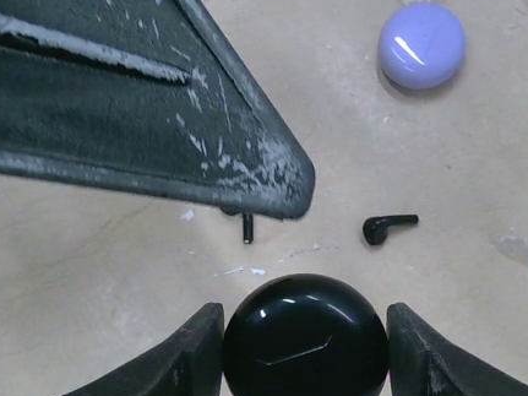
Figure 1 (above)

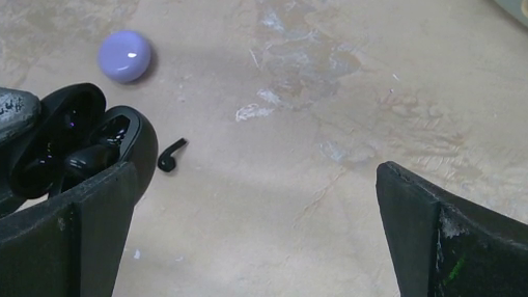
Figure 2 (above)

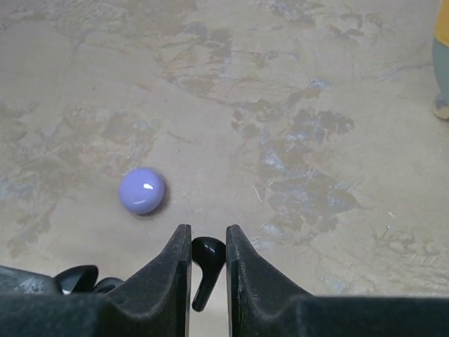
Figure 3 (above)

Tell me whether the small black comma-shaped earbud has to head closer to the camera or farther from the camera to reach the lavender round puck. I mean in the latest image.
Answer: farther
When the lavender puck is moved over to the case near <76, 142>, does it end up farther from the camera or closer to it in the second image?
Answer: closer
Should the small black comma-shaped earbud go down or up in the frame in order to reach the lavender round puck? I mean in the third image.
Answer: up
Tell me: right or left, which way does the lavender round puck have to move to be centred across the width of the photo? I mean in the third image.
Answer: right
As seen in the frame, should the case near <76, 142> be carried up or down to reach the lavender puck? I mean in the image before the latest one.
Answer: up
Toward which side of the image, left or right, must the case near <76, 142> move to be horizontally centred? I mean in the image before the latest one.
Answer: right
